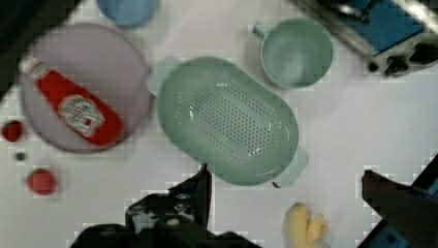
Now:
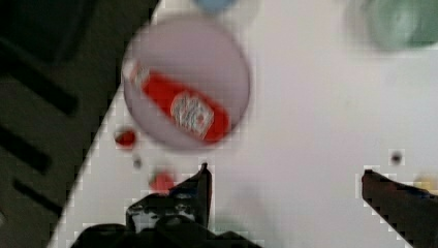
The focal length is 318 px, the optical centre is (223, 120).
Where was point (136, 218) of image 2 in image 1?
on the gripper
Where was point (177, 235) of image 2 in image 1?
on the gripper
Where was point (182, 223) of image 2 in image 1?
on the gripper
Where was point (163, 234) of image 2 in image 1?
on the gripper
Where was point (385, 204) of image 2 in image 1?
on the gripper
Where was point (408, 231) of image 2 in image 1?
on the gripper
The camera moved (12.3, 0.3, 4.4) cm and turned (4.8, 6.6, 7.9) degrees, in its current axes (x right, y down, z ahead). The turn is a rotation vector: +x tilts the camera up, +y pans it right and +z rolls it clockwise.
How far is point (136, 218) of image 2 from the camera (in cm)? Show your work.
Same point in image 1: it moves with the camera, so can't triangulate
Depth ≈ 10.5 cm
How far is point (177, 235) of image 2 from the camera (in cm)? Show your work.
Same point in image 1: it moves with the camera, so can't triangulate
Depth ≈ 9.6 cm
